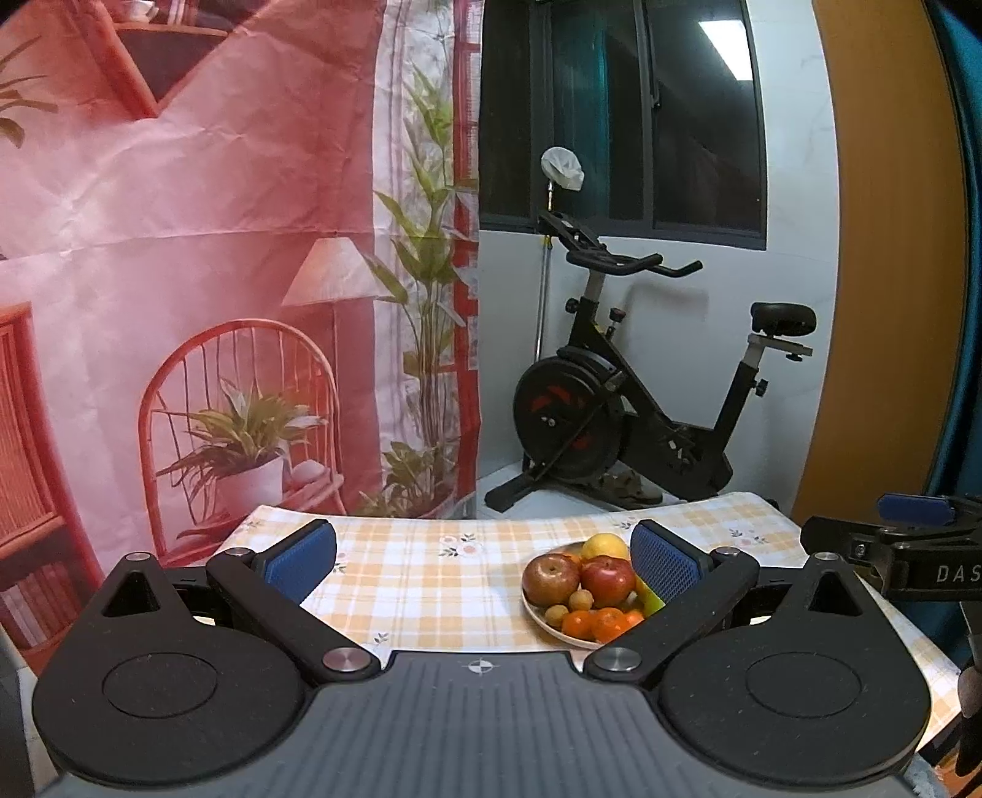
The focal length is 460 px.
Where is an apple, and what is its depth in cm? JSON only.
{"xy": [550, 577], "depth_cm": 48.3}
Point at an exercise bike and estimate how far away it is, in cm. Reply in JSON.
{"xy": [574, 425], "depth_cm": 160.0}
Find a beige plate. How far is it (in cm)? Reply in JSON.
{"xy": [537, 613], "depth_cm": 48.9}
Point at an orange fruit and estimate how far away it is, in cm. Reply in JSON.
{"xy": [577, 624], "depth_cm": 44.2}
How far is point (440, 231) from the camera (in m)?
1.021
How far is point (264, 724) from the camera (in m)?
0.043
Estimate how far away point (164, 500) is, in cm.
57.9
